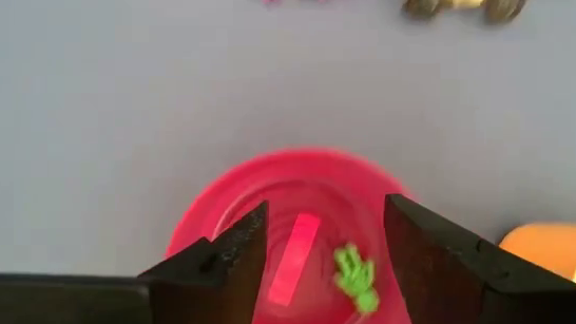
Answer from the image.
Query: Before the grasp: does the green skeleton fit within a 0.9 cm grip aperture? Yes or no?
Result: no
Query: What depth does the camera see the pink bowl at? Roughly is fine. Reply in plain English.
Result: 18 cm.
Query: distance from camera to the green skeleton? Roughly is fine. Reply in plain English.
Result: 17 cm.
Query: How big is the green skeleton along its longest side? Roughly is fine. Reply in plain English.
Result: It's 3 cm long.
